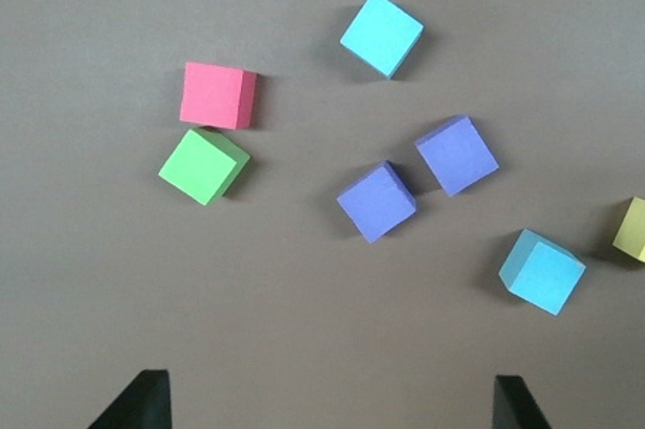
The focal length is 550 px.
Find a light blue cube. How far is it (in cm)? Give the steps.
Location: (383, 33)
Endpoints: (356, 16), (407, 52)
Apparent size = √((407 - 356)² + (52 - 16)²) = 62 px
True size ≈ 6.1 cm
Distance from the camera = focal length · true size / apparent size = 550 · 6.1 / 62 = 54.1 cm
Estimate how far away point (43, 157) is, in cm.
63.2
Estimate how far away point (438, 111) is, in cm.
60.7
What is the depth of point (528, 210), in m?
0.621
